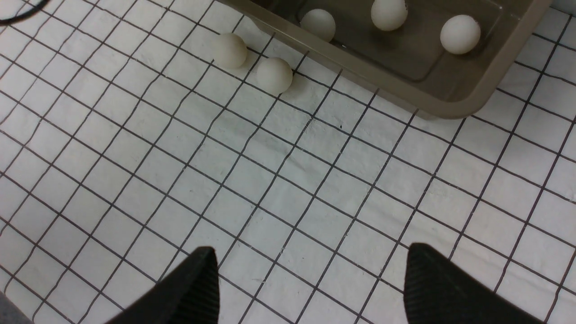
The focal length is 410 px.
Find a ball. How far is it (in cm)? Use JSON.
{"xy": [461, 33], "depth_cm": 42.7}
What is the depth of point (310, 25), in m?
0.450
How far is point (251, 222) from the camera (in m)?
0.427
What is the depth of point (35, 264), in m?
0.442
